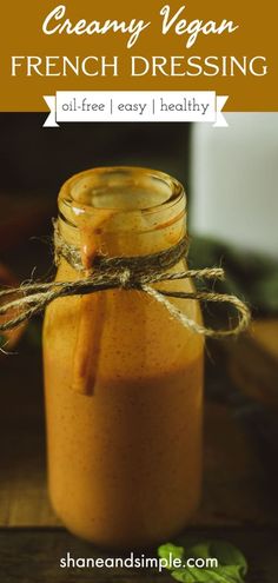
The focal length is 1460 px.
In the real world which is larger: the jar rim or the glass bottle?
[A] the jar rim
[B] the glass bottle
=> [B]
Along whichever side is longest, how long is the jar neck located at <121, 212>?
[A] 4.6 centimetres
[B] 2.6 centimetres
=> [A]
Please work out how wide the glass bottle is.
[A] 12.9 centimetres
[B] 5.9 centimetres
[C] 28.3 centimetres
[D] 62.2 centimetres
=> [B]
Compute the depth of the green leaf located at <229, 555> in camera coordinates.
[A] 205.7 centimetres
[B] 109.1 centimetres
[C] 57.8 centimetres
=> [C]
